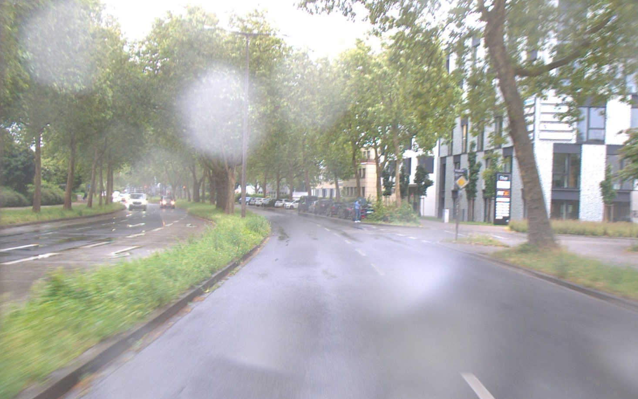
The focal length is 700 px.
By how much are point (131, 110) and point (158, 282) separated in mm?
42250

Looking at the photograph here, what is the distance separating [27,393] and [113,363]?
1.75 m

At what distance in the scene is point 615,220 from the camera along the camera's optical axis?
44.8 metres

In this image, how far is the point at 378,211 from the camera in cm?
5059

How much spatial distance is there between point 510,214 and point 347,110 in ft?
63.6

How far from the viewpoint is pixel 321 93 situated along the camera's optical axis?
51.9m

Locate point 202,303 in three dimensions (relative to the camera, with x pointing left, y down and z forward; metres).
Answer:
(1.76, 1.50, 10.76)

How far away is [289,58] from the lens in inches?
2061

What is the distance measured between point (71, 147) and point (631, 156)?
4769cm

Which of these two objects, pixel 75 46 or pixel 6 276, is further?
pixel 75 46

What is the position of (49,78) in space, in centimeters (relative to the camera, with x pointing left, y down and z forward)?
(1634, -702, 4366)

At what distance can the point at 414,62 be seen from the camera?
25330 mm

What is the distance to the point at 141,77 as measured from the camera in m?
50.1

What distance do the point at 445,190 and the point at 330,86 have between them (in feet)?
88.3

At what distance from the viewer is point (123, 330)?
7.61 m

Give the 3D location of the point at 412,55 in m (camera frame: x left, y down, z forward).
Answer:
(-3.51, -5.14, 26.43)

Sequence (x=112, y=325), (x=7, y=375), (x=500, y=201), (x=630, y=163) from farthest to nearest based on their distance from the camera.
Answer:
(x=500, y=201) → (x=630, y=163) → (x=112, y=325) → (x=7, y=375)

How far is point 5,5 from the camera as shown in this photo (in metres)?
5.88

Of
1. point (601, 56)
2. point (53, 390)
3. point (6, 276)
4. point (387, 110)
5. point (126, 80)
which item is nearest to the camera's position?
point (53, 390)

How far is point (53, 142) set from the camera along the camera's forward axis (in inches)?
2406

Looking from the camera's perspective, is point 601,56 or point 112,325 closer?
point 112,325

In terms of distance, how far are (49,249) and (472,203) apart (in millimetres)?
43728

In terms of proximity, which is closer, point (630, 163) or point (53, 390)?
point (53, 390)
